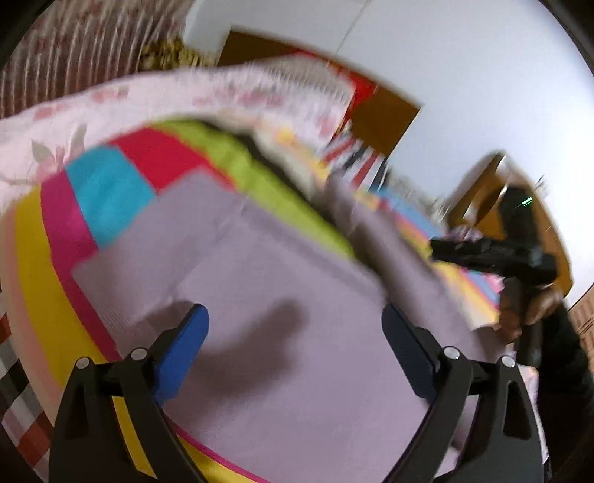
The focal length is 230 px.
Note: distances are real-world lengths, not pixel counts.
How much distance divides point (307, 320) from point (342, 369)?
4.2 centimetres

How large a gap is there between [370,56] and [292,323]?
1.58 meters

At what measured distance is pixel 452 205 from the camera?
1.35m

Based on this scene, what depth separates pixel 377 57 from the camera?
1001mm

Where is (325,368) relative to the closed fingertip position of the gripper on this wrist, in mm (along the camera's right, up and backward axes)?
(20, -43, 0)

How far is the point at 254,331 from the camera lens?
12.9 cm

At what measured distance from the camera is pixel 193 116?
0.791 feet

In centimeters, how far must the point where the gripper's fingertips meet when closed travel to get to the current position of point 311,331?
2.7

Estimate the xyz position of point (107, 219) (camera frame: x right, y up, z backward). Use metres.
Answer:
(-0.136, 0.019, -0.125)

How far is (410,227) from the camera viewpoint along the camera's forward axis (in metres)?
0.34

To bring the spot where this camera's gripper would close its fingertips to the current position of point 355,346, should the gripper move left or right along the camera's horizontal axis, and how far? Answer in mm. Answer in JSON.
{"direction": "right", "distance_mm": 43}

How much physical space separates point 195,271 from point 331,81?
1.13m

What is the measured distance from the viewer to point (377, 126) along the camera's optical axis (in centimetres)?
124.2

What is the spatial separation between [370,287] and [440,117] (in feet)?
4.90

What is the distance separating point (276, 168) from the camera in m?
0.23

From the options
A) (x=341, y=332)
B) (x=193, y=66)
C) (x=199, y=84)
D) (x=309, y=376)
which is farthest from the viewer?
(x=193, y=66)

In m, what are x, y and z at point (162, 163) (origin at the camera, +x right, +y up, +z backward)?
(-0.114, 0.070, -0.166)

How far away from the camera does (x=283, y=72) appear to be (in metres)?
0.92

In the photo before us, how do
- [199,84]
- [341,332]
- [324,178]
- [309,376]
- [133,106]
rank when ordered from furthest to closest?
[199,84]
[133,106]
[324,178]
[341,332]
[309,376]

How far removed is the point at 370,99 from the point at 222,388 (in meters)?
1.52

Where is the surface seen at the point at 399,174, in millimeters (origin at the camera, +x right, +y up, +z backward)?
(705, 478, -1392)

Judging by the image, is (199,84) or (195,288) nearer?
(195,288)

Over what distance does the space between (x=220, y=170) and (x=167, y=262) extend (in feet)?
0.32

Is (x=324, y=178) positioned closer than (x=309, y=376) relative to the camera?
No

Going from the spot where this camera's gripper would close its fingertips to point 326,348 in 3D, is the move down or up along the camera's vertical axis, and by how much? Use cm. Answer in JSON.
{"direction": "down", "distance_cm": 3.3}

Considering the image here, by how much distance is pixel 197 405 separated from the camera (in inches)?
3.57

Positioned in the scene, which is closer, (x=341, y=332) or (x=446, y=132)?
(x=341, y=332)
